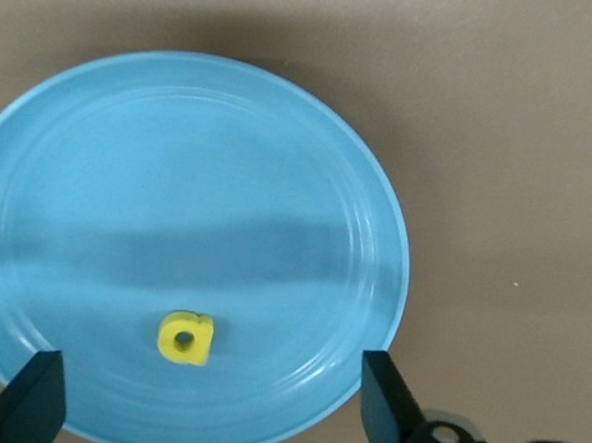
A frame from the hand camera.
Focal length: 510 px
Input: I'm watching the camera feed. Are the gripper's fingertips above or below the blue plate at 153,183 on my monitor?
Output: below
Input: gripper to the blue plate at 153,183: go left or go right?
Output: left
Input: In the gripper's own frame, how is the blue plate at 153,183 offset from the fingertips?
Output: left 1.2 inches, up 2.0 inches and forward 2.6 inches
